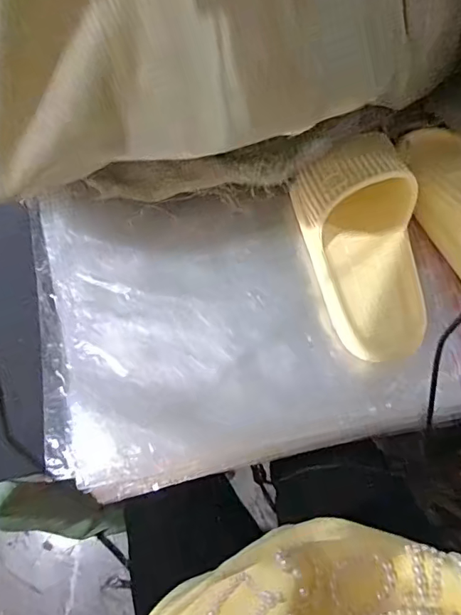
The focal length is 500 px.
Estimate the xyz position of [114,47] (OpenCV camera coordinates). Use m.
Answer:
(-0.065, -0.145, 0.288)

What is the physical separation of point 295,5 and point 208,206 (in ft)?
0.932

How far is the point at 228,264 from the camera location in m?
0.501

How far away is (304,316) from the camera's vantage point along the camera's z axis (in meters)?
0.477

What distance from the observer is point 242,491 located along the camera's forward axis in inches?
27.04

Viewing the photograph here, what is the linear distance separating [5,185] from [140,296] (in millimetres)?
167

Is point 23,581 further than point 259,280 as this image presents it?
Yes

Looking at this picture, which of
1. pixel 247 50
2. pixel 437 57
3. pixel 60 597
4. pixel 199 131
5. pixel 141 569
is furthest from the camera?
pixel 60 597

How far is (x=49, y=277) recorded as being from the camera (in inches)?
19.23

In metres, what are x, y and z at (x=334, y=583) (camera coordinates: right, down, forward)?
(0.059, 0.155, 0.272)

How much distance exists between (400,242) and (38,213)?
36.3 cm

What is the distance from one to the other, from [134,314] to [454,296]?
312 millimetres

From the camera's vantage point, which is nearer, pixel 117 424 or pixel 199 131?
pixel 199 131

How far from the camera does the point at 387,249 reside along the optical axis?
0.482m

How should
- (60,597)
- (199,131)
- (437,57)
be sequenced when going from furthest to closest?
(60,597)
(437,57)
(199,131)

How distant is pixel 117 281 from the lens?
1.630 feet

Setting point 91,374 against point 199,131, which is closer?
point 199,131

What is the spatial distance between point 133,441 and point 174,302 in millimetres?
139

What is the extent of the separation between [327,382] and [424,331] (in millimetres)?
100

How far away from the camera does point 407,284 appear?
46.8cm

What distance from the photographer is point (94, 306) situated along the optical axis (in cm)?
48.3

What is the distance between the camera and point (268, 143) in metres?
0.448

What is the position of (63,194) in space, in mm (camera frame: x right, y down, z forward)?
(-170, -115, 523)
